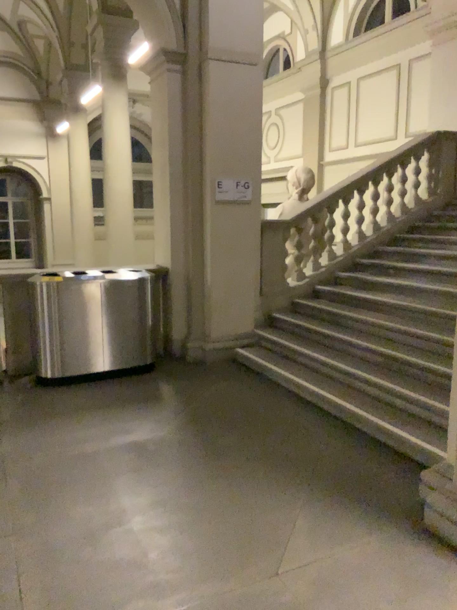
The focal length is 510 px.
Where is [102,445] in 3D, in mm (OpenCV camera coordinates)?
(-854, 1003, 3471)

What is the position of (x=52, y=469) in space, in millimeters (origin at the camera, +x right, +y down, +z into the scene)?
(-1080, 1054, 3139)

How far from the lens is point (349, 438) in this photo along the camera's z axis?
3588mm

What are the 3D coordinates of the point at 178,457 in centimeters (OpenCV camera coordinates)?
(-32, 103, 330)

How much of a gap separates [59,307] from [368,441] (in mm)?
2889

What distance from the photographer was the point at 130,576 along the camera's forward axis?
221 cm

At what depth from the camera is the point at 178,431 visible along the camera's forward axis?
371 cm

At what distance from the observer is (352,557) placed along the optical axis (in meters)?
2.33

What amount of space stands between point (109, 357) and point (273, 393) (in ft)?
5.35

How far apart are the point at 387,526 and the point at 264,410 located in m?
1.67

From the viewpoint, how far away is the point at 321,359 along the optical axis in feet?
15.5

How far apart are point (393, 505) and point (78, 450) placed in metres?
2.00

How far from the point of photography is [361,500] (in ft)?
9.20

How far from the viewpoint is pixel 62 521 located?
2.60 m

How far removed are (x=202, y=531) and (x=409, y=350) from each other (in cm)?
255

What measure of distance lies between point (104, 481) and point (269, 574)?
1196 mm

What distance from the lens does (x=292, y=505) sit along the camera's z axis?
2.75m

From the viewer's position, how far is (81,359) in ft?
15.8
